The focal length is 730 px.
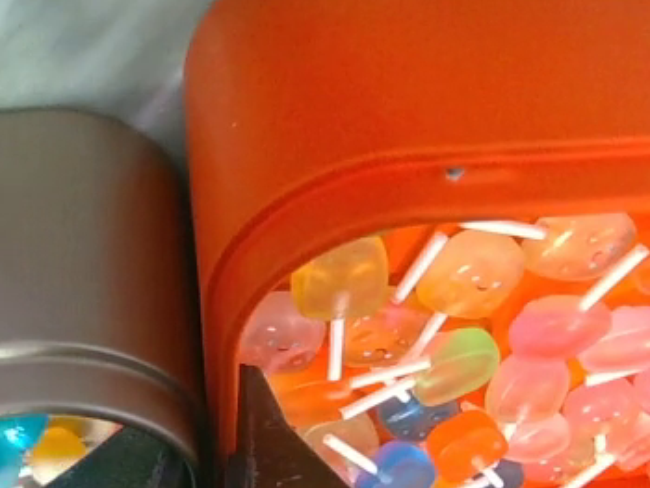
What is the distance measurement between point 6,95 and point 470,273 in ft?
0.312

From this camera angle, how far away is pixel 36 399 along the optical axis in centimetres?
8.9

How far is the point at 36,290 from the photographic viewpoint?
3.85 inches

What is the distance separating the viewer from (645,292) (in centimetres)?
17.2

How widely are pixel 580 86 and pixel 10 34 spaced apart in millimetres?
83

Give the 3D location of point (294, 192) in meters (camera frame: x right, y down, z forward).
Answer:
(-0.004, -0.006, 0.087)

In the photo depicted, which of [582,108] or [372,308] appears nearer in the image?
[582,108]

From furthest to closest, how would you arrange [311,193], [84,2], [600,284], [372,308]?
[600,284] > [372,308] > [84,2] > [311,193]

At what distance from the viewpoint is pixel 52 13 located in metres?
0.110

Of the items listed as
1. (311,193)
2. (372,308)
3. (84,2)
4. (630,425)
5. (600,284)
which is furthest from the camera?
(630,425)

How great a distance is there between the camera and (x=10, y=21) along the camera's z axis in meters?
0.109

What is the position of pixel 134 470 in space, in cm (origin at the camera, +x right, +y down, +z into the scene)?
(-2.3, 2.8, 8.5)

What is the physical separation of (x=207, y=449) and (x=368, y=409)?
0.083 metres

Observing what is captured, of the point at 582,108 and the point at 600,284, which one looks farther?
the point at 600,284

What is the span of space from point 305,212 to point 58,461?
0.328 ft

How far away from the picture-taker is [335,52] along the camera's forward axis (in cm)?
9.9

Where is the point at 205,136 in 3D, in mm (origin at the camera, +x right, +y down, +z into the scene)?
(-18, -16, 107)

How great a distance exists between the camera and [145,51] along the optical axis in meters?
0.117

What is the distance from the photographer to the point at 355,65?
0.319 feet

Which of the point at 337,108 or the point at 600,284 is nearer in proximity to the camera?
the point at 337,108

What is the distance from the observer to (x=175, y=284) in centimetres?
11.2

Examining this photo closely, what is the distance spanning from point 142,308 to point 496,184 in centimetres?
5.1
